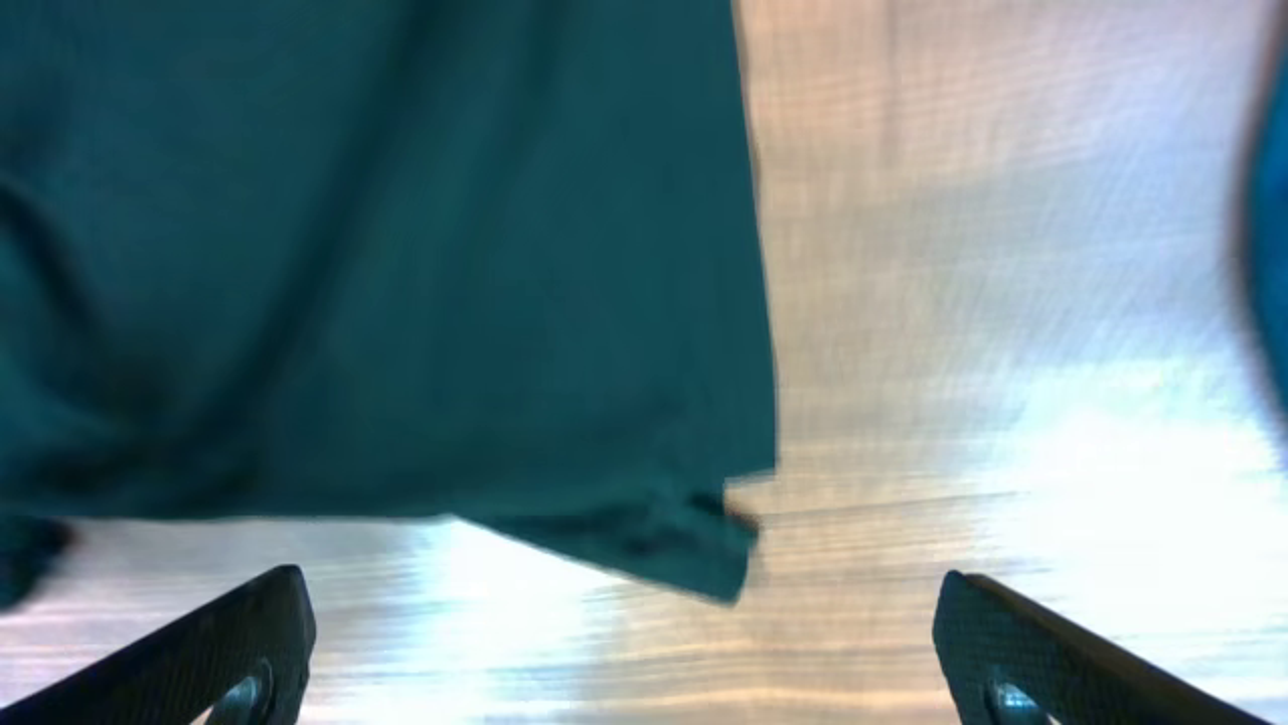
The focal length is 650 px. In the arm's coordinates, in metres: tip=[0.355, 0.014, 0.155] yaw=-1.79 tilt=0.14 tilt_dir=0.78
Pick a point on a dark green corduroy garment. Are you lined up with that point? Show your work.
Dark green corduroy garment: pixel (383, 282)
Spot straight below the gripper: (692, 305)
Gap right in the picture ~ -0.126 m
Gap up in the picture ~ 0.004 m
Picture right, in the arm's axes = (cos(yaw), sin(yaw)) = (cos(-1.79), sin(-1.79)) = (-0.217, -0.976)
Picture up, in the arm's axes = (-sin(yaw), cos(yaw)) = (0.976, -0.217)
Move = gap right * picture right + gap up * picture up = -0.126 * (-0.217, -0.976) + 0.004 * (0.976, -0.217) = (0.031, 0.122) m
New position = tip + move = (0.355, 0.014) + (0.031, 0.122) = (0.386, 0.136) m
Length of the move = sqrt(0.031**2 + 0.122**2) = 0.126 m
Lined up (within 0.02 m)? 0.126 >= 0.02, so no
